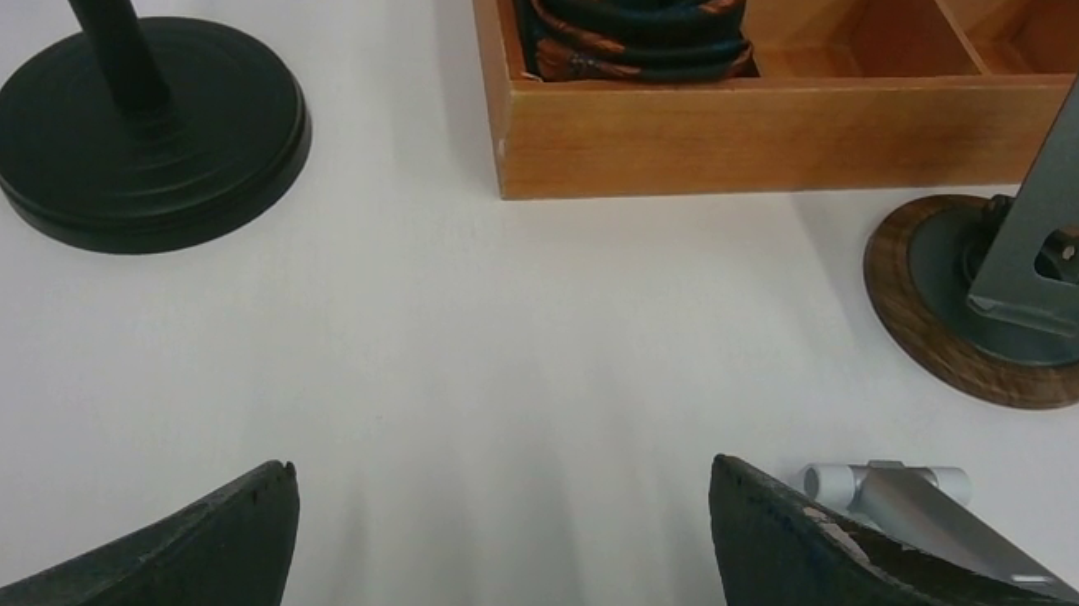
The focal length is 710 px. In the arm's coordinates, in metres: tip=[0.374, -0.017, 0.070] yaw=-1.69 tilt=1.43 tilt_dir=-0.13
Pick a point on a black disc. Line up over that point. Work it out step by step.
Black disc: at (134, 183)
Where the gripper would land: (497, 568)
Offset right in the image ≈ -0.125 m
Offset up in the image ≈ 0.127 m
Image right, in the arm's axes = (cos(yaw), sin(yaw)) = (cos(-1.69), sin(-1.69)) = (-0.119, -0.993)
Image up, in the arm's axes = (-sin(yaw), cos(yaw)) = (0.993, -0.119)
Move = offset right * image right + offset up * image up = -0.125 * (-0.119, -0.993) + 0.127 * (0.993, -0.119) = (0.141, 0.109) m
New position = tip + move = (0.374, -0.017) + (0.141, 0.109) = (0.515, 0.092) m
Length of the move = sqrt(0.141^2 + 0.109^2) = 0.178 m
Lined up before moving (within 0.02 m)? 0.178 >= 0.02, so no
